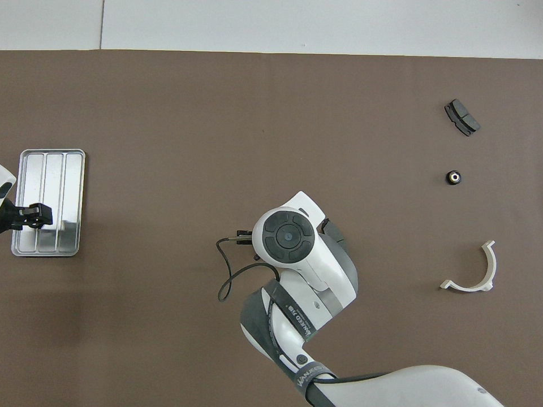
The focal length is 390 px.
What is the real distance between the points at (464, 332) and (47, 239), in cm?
93.6
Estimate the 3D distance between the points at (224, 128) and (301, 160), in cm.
19.2
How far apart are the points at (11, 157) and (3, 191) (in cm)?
29.3
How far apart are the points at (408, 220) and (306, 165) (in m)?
0.262
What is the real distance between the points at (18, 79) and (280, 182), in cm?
67.0
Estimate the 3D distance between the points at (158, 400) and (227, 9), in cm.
91.3
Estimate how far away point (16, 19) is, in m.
0.941
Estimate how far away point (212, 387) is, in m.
0.824
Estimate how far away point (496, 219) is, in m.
0.884
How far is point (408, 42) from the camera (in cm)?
94.0
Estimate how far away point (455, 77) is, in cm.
92.6
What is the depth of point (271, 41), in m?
0.936
